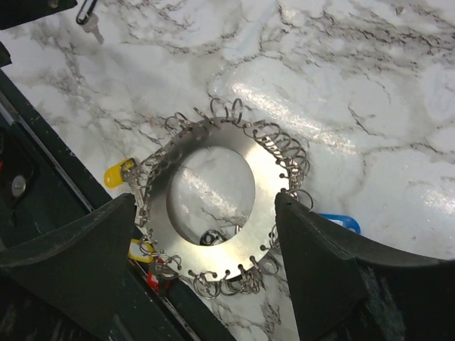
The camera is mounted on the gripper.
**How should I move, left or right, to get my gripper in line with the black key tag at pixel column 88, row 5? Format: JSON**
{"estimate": "left"}

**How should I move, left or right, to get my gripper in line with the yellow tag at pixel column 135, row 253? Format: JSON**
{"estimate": "left"}

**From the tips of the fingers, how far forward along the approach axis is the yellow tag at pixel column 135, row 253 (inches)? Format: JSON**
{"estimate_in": 1.6}

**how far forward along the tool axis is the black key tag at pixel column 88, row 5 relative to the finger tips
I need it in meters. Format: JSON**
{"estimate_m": 0.323}

